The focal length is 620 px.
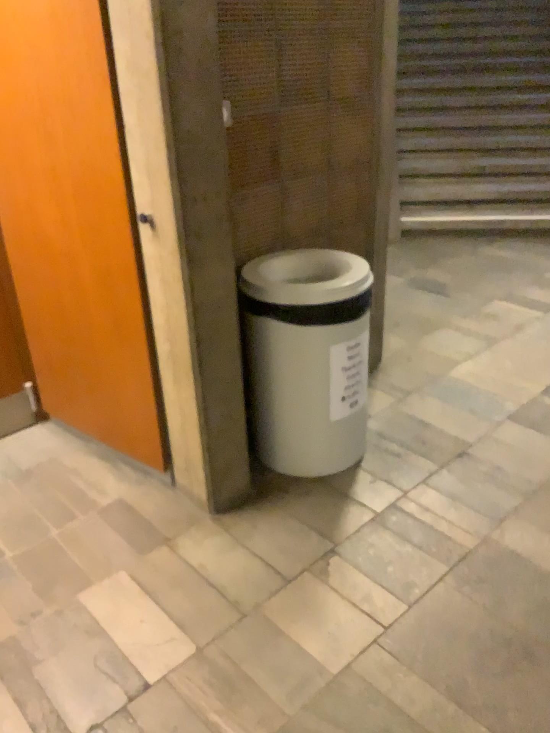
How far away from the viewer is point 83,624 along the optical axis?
1.71 meters

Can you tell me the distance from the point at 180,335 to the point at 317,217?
94cm

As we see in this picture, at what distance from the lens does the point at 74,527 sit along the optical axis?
6.80 feet

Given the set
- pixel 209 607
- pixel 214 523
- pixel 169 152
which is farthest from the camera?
pixel 214 523

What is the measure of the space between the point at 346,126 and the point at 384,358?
1169 mm

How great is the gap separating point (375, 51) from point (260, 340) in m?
1.24

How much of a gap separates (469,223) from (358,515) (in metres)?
3.55

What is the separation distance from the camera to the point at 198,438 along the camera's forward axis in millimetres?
1968

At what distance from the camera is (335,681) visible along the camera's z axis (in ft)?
5.02

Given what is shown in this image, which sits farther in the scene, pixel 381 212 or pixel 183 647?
pixel 381 212

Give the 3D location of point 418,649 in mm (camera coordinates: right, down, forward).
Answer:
(373, 753, 1594)

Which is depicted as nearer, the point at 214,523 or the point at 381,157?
the point at 214,523

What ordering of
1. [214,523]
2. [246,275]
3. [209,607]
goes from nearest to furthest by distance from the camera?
1. [209,607]
2. [214,523]
3. [246,275]

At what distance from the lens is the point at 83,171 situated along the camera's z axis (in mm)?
1870

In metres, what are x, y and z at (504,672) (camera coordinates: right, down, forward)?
(0.57, 0.78, 1.53)

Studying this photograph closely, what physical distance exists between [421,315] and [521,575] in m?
1.98

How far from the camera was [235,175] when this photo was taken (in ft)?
6.98

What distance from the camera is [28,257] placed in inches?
90.1

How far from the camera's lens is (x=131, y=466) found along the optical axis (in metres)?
2.34

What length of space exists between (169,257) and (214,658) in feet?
3.57

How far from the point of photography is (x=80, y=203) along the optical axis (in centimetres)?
194

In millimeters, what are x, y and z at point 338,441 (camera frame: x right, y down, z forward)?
(231, 296, 2217)
